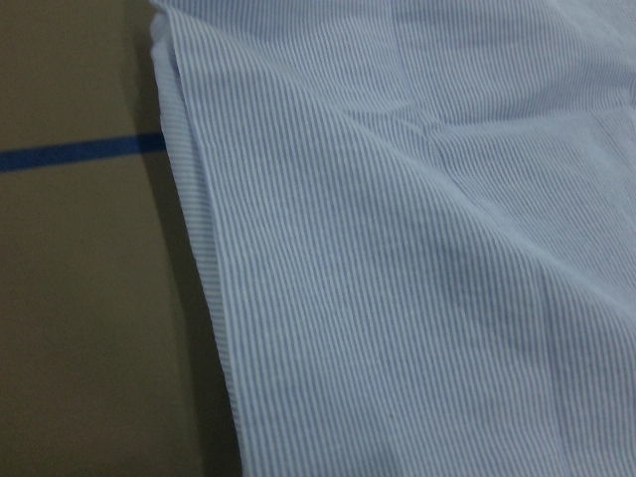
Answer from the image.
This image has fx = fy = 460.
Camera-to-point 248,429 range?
roughly 15.9 centimeters
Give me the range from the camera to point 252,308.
roughly 17.0 centimeters
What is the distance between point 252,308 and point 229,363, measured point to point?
roughly 2.1 centimeters
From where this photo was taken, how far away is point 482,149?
roughly 22.8 centimeters
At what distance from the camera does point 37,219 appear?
roughly 17.4 centimeters
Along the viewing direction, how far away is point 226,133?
roughly 18.9 centimeters
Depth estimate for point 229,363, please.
roughly 16.6 centimeters
